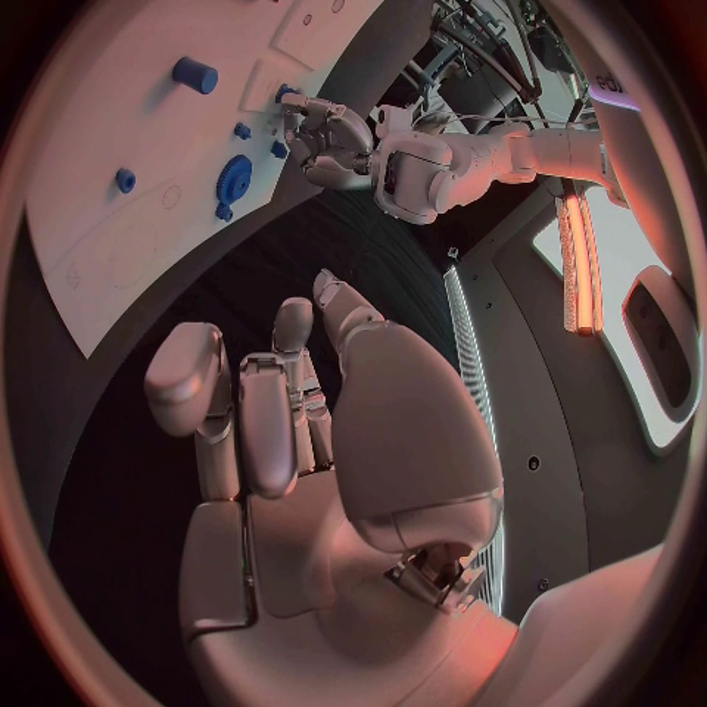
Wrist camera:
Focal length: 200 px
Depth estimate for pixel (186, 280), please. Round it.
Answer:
0.3 m
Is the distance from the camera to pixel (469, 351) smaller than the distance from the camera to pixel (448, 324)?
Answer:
yes
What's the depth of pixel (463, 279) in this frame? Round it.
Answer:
2.4 m
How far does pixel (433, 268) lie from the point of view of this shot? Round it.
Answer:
2.7 m
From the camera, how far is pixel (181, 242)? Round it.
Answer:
0.2 m
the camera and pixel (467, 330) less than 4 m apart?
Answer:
yes
